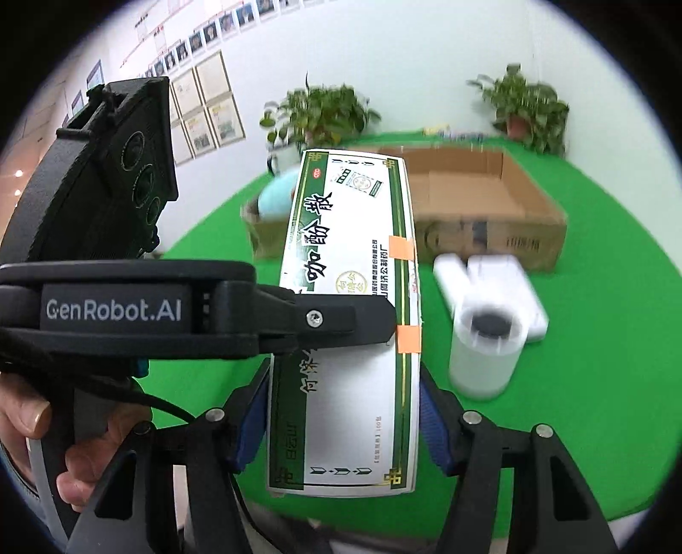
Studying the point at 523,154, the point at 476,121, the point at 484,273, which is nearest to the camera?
the point at 484,273

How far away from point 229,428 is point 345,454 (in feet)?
0.152

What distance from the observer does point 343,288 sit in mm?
113

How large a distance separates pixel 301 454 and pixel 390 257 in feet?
0.310

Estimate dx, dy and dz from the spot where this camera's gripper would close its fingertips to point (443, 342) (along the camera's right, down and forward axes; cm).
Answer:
(9.2, 0.9, 9.9)

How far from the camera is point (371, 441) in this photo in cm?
9.2

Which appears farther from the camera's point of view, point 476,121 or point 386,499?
point 476,121

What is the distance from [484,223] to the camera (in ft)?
0.793

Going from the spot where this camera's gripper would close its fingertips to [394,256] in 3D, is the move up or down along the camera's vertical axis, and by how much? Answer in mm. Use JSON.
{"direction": "up", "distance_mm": 54}

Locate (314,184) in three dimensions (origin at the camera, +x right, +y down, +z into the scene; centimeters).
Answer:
(-1.5, -5.8, 13.2)

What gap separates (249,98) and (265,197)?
4.298 ft

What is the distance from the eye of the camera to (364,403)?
9.8 centimetres

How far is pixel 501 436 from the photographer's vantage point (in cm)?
6.2

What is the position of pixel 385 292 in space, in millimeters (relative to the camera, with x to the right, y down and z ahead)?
(18, 0, 114)

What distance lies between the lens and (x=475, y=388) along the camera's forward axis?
0.564 ft

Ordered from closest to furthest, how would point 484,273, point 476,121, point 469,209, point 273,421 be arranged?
point 273,421 → point 484,273 → point 469,209 → point 476,121

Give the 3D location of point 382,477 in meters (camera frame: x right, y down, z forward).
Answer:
(0.016, 0.075, 0.087)

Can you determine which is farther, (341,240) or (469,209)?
(469,209)

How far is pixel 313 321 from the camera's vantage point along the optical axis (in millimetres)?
82

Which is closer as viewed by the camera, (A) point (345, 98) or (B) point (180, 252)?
(B) point (180, 252)

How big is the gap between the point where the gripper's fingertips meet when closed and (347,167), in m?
0.109

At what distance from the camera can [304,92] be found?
3.155 ft

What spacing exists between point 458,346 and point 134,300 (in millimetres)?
181

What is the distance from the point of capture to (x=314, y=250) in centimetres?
11.9

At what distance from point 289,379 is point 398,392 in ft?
0.144

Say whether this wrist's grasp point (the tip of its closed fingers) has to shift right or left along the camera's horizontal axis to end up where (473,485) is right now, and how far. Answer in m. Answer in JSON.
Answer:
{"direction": "right", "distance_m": 0.031}

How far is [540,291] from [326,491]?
11.76 inches
